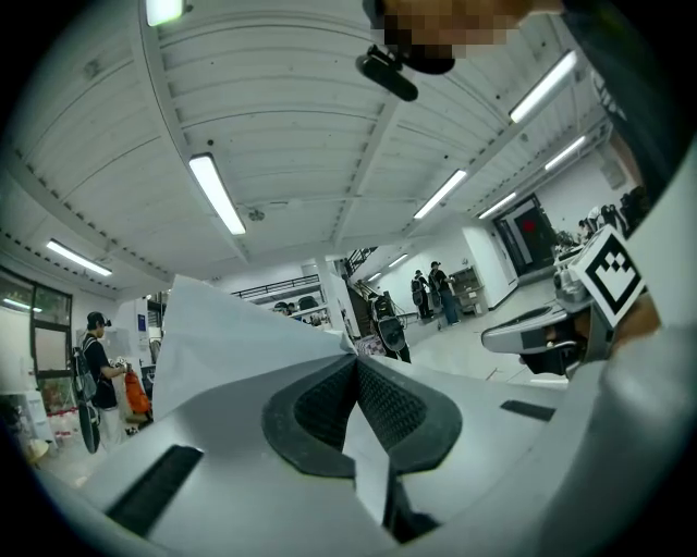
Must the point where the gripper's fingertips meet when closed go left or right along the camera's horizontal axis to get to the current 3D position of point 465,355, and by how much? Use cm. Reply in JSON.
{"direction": "right", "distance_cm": 168.8}

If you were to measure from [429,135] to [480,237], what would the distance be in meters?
3.844

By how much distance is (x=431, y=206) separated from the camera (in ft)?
8.310

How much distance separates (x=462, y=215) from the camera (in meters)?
4.029

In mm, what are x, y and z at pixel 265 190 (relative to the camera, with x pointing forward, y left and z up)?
(1763, 1070, 1067)

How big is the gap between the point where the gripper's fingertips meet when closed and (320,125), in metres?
1.879

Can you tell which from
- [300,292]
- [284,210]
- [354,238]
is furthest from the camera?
[354,238]

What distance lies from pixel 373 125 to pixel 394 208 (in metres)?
1.857

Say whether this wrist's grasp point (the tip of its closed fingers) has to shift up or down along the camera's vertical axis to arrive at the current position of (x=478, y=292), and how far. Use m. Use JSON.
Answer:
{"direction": "down", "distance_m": 0.332}

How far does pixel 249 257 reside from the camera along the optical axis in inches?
119.52

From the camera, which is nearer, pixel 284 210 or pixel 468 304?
pixel 284 210

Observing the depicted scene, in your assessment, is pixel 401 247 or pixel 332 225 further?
pixel 401 247

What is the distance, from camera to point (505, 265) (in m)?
4.196

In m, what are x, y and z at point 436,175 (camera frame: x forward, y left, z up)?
(2.321, -1.401, 1.696)

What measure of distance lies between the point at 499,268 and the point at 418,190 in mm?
3719

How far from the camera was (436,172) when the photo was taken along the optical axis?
88.18 inches

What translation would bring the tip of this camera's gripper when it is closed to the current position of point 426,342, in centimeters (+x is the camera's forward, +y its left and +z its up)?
(319.8, -162.3, -137.9)

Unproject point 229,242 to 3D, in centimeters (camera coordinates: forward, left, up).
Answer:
(213.4, 185.6, 53.2)

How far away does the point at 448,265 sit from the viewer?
434.2cm

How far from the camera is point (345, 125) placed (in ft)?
4.194

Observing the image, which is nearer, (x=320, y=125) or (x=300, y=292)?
(x=320, y=125)

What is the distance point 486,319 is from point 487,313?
47.6 centimetres

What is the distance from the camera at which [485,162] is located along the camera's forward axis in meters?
1.942

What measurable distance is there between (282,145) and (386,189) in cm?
168.8

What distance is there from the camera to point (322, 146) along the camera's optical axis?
57.15 inches

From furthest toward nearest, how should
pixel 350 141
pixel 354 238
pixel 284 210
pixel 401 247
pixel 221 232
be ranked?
1. pixel 401 247
2. pixel 354 238
3. pixel 284 210
4. pixel 221 232
5. pixel 350 141

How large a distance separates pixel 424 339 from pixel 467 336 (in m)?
1.052
